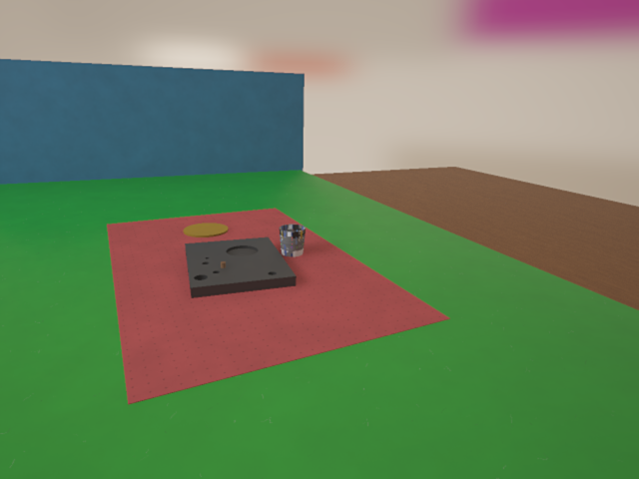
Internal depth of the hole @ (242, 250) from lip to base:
0.5 centimetres
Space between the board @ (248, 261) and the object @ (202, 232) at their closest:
7.4 centimetres
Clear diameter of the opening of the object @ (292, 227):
4.3 centimetres
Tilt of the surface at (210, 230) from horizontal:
1 deg
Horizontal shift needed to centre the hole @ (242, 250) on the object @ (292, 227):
9.0 centimetres
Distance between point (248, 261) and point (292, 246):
9.3 centimetres
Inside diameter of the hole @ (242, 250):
5.3 centimetres
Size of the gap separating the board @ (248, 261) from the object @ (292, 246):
1.1 centimetres
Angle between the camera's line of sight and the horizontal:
18 deg
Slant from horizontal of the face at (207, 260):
1 deg
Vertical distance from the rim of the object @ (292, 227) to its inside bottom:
4.3 centimetres
